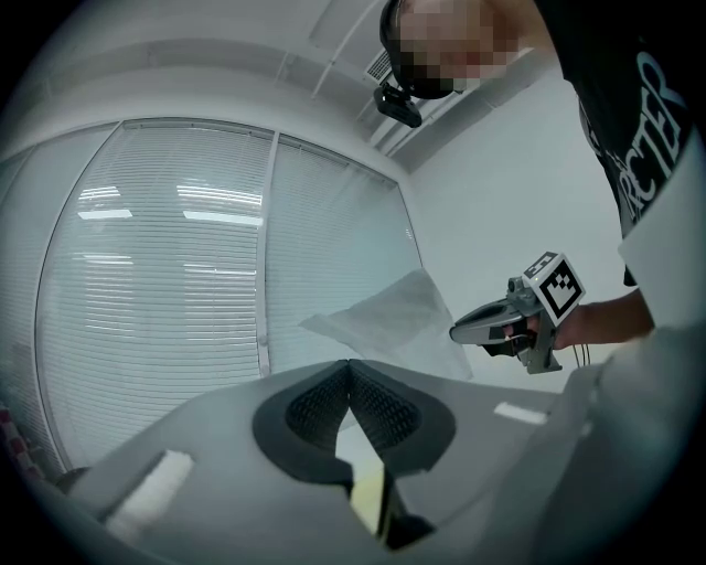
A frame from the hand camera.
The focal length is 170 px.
closest to lens, the spot at <333, 227> or the spot at <474, 339> = the spot at <474, 339>
camera depth of the spot at <364, 287> = 85cm
depth reading for the spot at <303, 262> = 70cm
